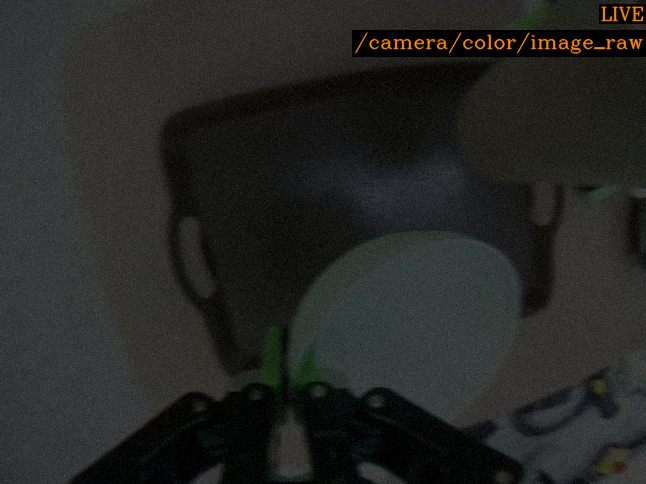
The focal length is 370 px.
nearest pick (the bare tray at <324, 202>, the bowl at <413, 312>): bowl
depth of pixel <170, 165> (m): 0.339
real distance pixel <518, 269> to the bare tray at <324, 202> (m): 0.245
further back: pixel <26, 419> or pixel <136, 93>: pixel <26, 419>
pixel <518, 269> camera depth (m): 0.391
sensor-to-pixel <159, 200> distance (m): 0.363
